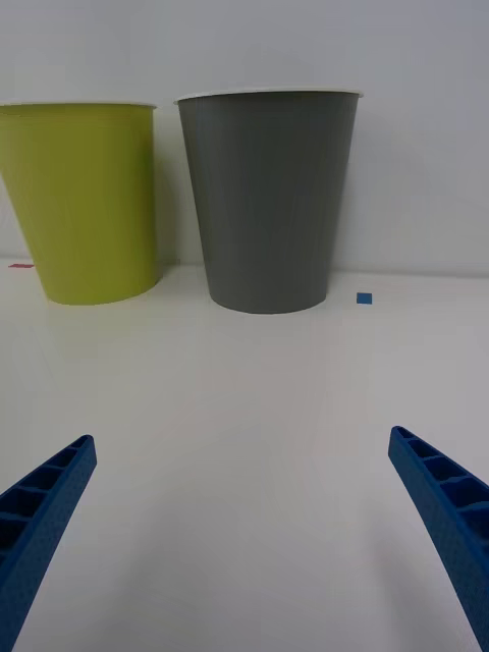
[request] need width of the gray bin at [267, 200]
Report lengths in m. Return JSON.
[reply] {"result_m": 0.163}
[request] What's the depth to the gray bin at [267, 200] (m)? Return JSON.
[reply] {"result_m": 0.403}
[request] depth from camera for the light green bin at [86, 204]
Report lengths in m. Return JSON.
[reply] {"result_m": 0.453}
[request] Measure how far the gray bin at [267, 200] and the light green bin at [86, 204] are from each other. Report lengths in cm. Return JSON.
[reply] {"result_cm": 21.0}
